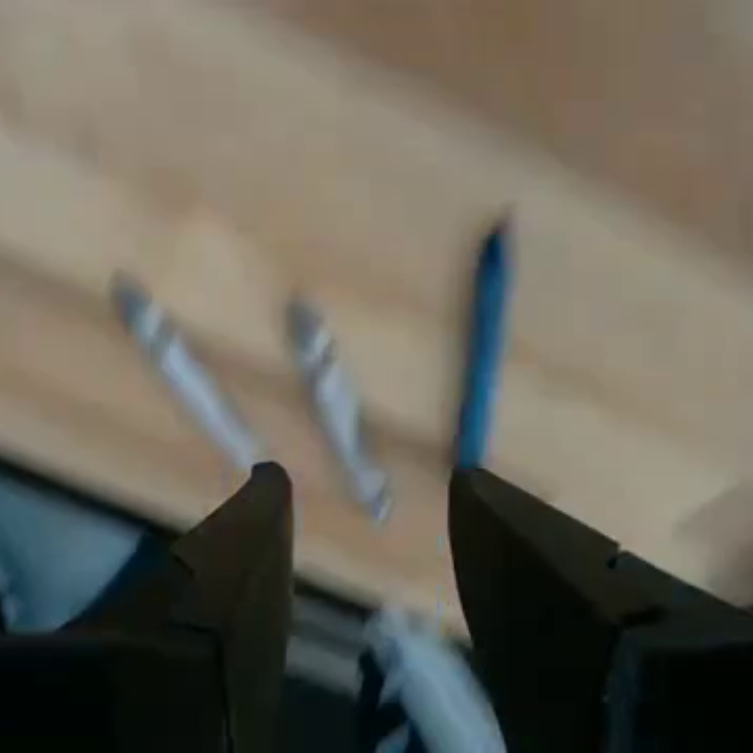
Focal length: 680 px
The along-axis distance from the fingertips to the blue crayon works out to 7 cm.
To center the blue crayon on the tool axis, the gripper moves 3 cm right and 2 cm up.
